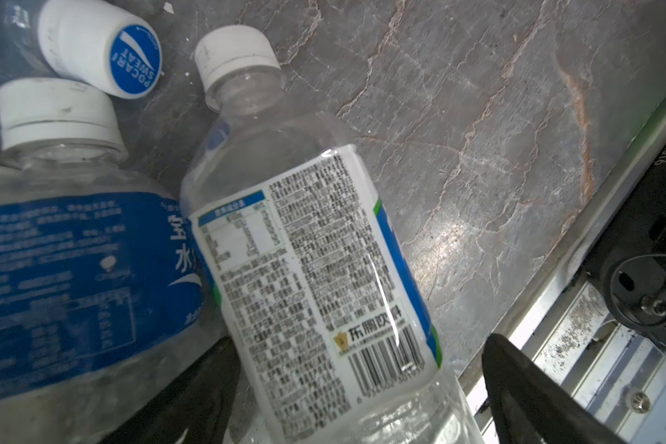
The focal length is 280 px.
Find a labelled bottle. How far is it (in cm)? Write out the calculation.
Position in the image: (318, 295)
Endpoints: (216, 299), (390, 225)
Apparent span = sqrt((390 - 216)^2 + (299 - 225)^2) = 189 px
True span ≈ 5.5 cm
Depth = focal length * true span / apparent span = 280 * 5.5 / 189 = 8.1 cm
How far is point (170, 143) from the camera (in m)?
0.139
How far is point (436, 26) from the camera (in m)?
0.158
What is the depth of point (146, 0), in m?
0.141
